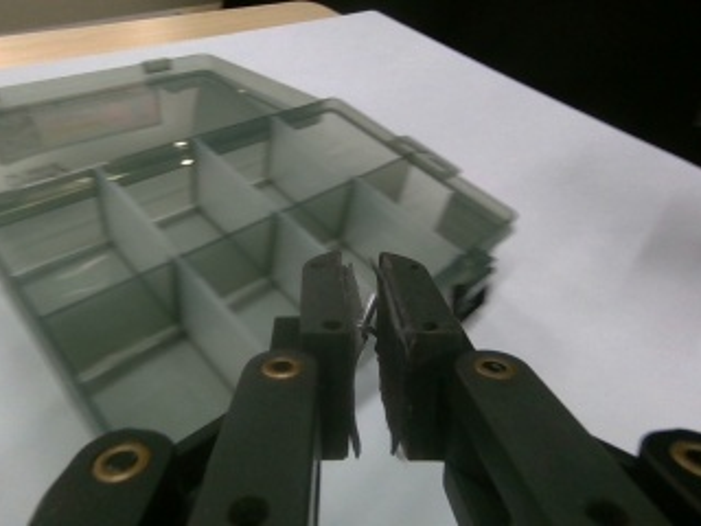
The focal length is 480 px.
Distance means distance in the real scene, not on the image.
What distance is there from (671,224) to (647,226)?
2.2cm

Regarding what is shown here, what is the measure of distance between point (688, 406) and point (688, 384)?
0.014 meters

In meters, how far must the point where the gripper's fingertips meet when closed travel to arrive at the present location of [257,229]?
0.090

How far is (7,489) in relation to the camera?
0.139 m

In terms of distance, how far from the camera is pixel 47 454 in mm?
149

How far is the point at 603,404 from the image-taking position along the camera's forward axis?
0.712 feet

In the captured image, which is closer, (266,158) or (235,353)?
(235,353)

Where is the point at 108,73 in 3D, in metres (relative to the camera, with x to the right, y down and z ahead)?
(-0.167, -0.130, 0.314)

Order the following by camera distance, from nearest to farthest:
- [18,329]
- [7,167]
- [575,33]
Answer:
[18,329] < [7,167] < [575,33]

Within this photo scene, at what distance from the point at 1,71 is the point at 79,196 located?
195 mm

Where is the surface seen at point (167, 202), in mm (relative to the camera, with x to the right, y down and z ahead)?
(-92, -30, 232)

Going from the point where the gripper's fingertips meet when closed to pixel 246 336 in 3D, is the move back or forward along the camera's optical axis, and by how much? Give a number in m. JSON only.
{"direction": "forward", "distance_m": 0.037}

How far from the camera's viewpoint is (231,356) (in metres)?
0.165

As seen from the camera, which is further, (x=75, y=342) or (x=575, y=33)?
(x=575, y=33)

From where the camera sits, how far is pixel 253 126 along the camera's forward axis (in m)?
0.247

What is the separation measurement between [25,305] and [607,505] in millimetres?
158

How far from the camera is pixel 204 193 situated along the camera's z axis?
233 millimetres

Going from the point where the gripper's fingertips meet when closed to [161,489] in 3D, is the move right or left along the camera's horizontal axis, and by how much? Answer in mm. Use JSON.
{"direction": "left", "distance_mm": 23}

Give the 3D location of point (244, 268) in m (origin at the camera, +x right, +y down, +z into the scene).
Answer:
(-0.047, 0.002, 0.204)

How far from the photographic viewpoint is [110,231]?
0.207 meters

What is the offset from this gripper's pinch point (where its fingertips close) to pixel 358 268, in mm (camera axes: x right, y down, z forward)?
(2, -5, 128)

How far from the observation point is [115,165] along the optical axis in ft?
0.642

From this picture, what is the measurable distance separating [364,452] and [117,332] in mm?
101

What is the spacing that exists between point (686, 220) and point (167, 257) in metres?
0.353

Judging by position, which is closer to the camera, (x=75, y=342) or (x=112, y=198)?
(x=75, y=342)

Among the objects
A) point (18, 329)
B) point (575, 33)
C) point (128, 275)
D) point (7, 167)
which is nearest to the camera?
point (18, 329)

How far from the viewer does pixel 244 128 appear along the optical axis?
0.798 feet
